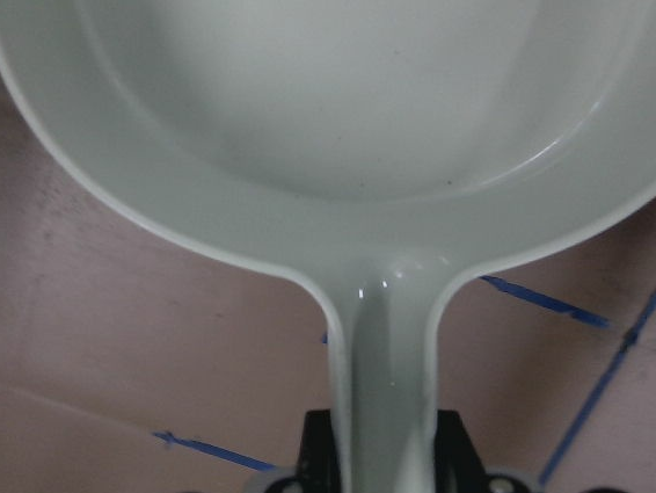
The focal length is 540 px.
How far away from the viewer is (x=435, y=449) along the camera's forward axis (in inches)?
5.67

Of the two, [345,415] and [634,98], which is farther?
[634,98]

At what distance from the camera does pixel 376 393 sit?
148mm

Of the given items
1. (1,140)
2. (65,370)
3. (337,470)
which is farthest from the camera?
(65,370)

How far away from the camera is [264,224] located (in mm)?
174

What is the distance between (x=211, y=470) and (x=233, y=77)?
0.411 metres

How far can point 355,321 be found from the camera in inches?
5.95

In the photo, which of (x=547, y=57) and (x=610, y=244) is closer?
(x=547, y=57)

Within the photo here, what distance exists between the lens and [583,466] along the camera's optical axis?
1.592ft

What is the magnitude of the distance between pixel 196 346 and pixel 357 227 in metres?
0.320

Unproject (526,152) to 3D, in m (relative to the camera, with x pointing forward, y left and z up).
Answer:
(0.195, -0.072, 0.034)

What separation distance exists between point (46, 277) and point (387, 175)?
0.359 m

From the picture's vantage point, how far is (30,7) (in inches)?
6.15

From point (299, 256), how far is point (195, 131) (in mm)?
70

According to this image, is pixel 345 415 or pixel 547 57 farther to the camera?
pixel 547 57

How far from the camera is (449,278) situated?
0.150 meters

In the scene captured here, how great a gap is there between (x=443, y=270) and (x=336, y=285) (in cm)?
3.1

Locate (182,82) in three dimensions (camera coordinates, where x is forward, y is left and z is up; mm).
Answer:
(194, 52, 58)

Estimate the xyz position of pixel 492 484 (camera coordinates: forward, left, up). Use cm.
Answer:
(11.3, -3.5, -5.0)

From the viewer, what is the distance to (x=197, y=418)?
483 millimetres

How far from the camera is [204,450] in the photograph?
1.618ft

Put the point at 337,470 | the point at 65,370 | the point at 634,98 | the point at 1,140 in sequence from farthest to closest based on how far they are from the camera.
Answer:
the point at 65,370, the point at 1,140, the point at 634,98, the point at 337,470

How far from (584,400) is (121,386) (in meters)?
0.407
